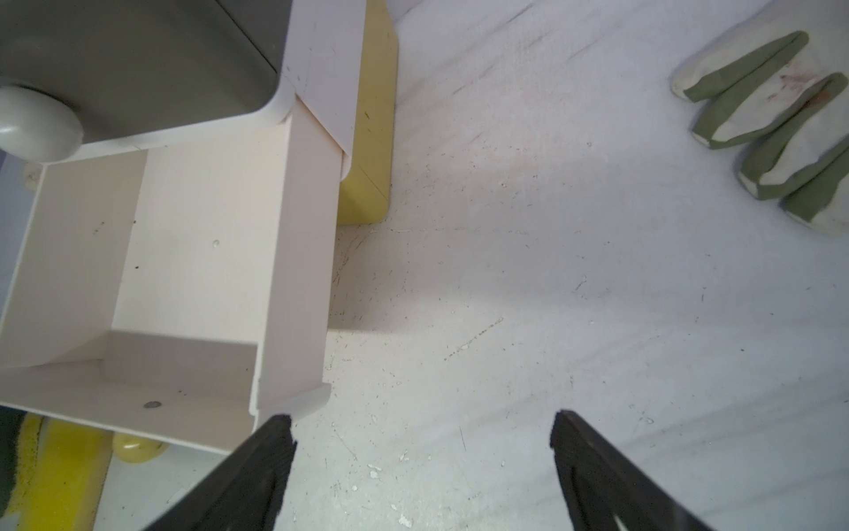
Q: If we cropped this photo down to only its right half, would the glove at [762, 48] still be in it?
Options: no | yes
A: yes
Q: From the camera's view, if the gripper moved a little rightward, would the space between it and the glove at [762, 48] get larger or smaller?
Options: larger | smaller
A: smaller
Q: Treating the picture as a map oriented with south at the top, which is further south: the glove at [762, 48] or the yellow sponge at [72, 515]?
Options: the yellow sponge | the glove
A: the glove
